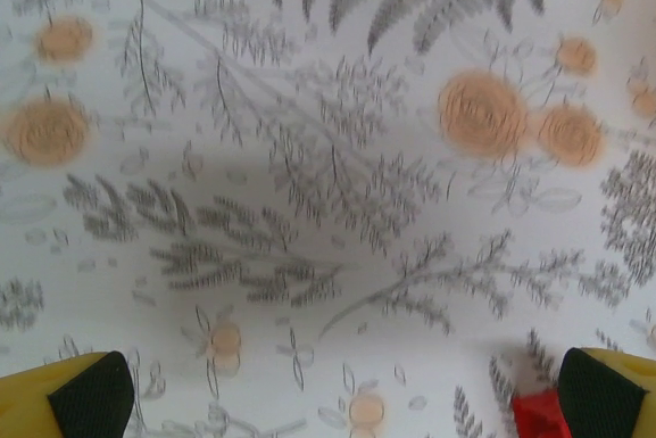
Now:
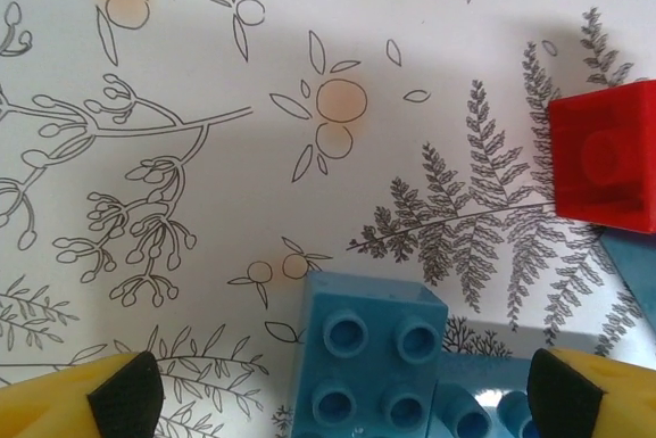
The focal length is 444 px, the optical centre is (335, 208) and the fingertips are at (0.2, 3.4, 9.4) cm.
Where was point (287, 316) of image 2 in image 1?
out of view
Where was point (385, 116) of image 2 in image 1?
[397, 419]
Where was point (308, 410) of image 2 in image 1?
out of view
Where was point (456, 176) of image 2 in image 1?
out of view
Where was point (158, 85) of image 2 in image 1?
[244, 410]
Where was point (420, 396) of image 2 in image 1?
out of view
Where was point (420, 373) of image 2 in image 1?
out of view
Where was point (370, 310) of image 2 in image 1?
out of view
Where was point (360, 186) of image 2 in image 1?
out of view
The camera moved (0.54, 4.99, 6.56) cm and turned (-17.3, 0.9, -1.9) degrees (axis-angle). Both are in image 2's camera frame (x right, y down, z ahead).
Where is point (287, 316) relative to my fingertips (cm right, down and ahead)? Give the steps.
In image 1: out of view, so can't triangulate
Depth ≈ 11.5 cm
Right of the camera = (x − centre x) × depth / focal length = (287 − 335) × 11.5 / 444 = -1.2 cm
Down from the camera = (y − centre y) × depth / focal length = (316 − 208) × 11.5 / 444 = 2.8 cm
Offset = (right, down, depth) − fingertips = (-1.2, 2.8, 11.5) − (0.2, 3.4, 9.4) = (-1.4, -0.6, 2.1) cm
Between the fingers? no
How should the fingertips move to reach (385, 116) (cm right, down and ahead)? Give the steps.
In image 1: (397, 419)
Lens distortion: small
With the camera's turn undone = (397, 419) rotated by (17.3, -0.9, 1.9) degrees = (380, 273)
Disparity in y = 273 − 116 = 157 px
Pixels from centre = 273 − 208 = 65 px
Depth = (focal length × move down − pixels from centre × move ahead) / disparity = (444 × 4.99 − 65 × 6.56) / 157 = (2215.56 − 426.4) / 157 = 1789.16 / 157 = 11.4 cm
Right of the camera = (x − centre x) × depth / focal length = (385 − 335) × 11.4 / 444 = 1.3 cm
Down from the camera = (y − centre y) × depth / focal length = (116 − 208) × 11.4 / 444 = -2.4 cm
Offset = (right, down, depth) − fingertips = (1.3, -2.4, 11.4) − (0.2, 3.4, 9.4) = (1.1, -5.8, 2.0) cm
Between the fingers? no
